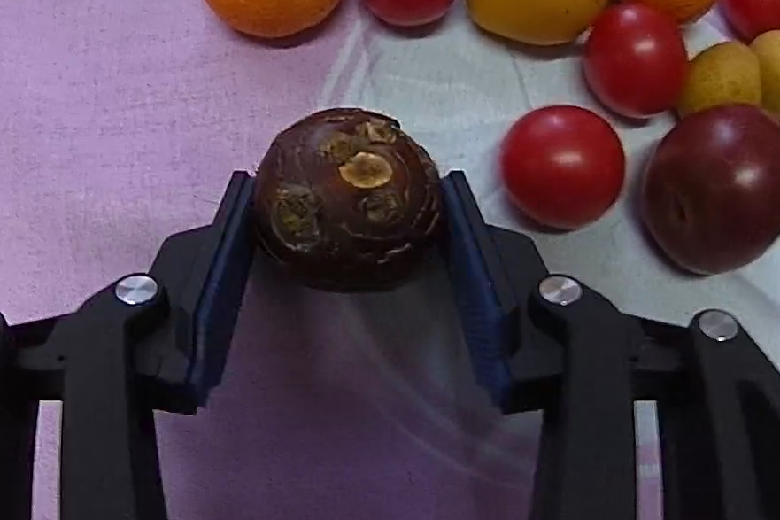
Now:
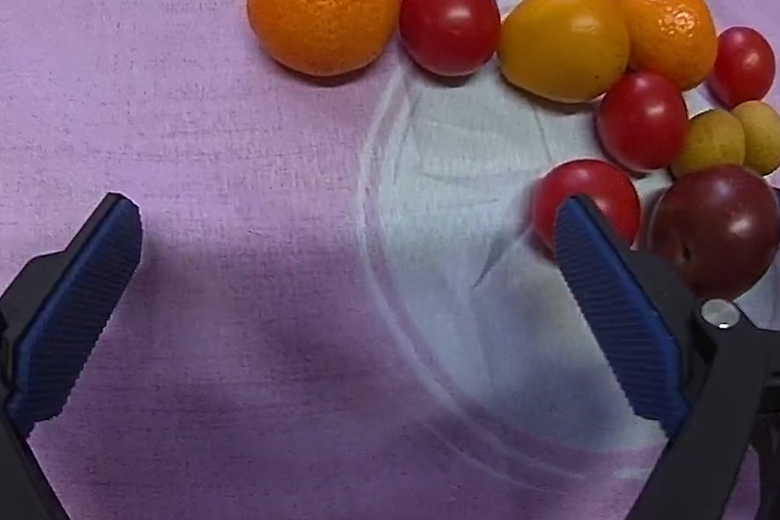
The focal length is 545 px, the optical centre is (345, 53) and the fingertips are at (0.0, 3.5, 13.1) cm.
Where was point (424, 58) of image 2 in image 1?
[381, 10]
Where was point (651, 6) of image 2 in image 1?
out of view
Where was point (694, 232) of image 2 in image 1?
[689, 186]
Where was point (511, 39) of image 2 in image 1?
out of view
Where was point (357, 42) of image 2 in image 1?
out of view
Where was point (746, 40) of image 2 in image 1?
out of view
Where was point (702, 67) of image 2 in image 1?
out of view
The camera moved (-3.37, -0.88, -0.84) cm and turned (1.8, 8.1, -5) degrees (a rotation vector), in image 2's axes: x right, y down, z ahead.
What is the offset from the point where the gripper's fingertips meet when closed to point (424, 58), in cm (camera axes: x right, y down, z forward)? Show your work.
Match in image 1: (381, 10)
Lens distortion: small
Corrected for the turn = (381, 10) rotated by (-1.8, -8.1, 5) degrees = (307, 27)
Parallax in x = 307 - 424 = -117 px
Pixels from centre = 307 - 345 = -38 px
Depth = (focal length * move right - pixels from centre * move ahead) / parallax = (545 * (-3.37) - (-38) * (-0.84)) / (-117) = (-1836.65 - 31.92) / (-117) = -1868.57 / (-117) = 16.0 cm
Right of the camera = (x - centre x) * depth / focal length = (424 - 345) * 16.0 / 545 = 2.3 cm
Down from the camera = (y - centre y) * depth / focal length = (58 - 53) * 16.0 / 545 = 0.1 cm
Offset = (right, down, depth) - fingertips = (2.3, 0.1, 16.0) - (0.0, 3.5, 13.1) = (2.3, -3.4, 2.9) cm
Would closing now pinch that exact spot? no
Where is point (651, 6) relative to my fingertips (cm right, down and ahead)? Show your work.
Match in image 1: out of view, so can't triangulate
Depth ~ 15.2 cm
Right of the camera ~ 9.6 cm
Down from the camera ~ -1.5 cm
Offset = (right, down, depth) - fingertips = (9.6, -1.5, 15.2) - (0.0, 3.5, 13.1) = (9.6, -5.0, 2.1) cm
Would closing now pinch that exact spot? no
